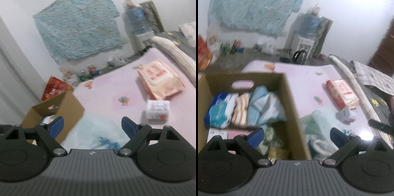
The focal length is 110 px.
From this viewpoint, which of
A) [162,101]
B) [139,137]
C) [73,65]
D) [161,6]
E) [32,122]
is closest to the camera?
[139,137]

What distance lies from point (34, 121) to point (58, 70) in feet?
5.177

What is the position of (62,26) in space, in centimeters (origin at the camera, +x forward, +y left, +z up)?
(147.1, 56.2, 114.3)

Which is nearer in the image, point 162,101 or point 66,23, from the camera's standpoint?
point 162,101

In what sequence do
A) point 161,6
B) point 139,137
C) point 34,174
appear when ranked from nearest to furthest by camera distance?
point 34,174 < point 139,137 < point 161,6

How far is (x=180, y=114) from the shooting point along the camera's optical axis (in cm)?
25.5

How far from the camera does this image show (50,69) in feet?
5.633

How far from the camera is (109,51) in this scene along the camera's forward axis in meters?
1.726

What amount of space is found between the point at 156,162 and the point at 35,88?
1822mm

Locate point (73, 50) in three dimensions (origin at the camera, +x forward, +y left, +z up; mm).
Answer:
(1726, 410, 788)

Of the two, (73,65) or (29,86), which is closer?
(29,86)

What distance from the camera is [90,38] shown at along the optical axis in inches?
62.77

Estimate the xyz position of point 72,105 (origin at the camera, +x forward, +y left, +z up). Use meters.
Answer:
(0.422, 0.096, -0.028)

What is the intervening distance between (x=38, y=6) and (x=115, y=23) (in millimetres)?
1310

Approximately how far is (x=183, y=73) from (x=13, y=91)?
1.775 meters

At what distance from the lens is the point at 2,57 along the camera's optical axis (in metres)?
1.112

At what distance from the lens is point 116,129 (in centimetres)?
27.7

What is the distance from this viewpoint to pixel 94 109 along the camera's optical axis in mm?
475

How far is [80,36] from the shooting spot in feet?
5.201

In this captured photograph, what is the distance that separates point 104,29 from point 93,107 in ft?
4.853

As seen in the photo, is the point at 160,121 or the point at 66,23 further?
the point at 66,23

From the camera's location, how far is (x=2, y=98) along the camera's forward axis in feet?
3.496

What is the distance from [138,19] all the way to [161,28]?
42.4cm
